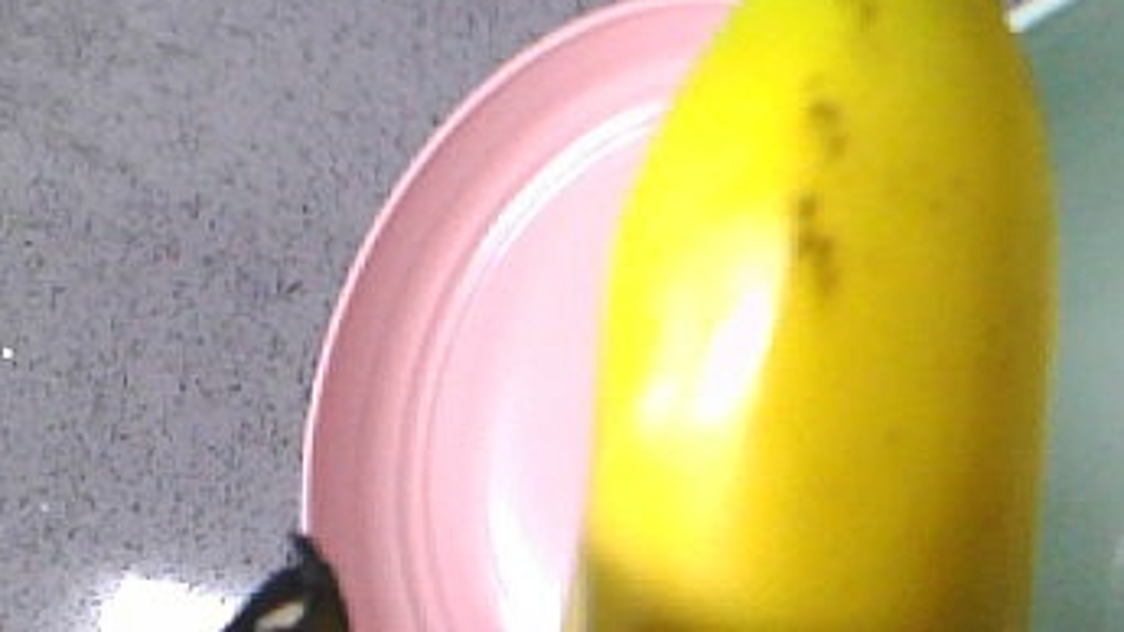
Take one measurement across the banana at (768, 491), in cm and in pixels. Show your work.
Physical span ≈ 3.3 cm
Edges: (593, 451), (1031, 552)
Span in the image = √((1031 - 593)² + (552 - 451)²) = 449 px
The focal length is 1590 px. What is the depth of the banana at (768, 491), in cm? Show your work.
Distance from the camera = focal length × physical span / span in the image = 1590 × 3.3 / 449 = 11.7 cm
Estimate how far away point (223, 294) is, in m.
0.503
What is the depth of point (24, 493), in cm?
53.7
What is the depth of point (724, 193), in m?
0.115
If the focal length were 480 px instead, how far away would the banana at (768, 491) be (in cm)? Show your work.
Distance from the camera = focal length × physical span / span in the image = 480 × 3.3 / 449 = 3.5 cm
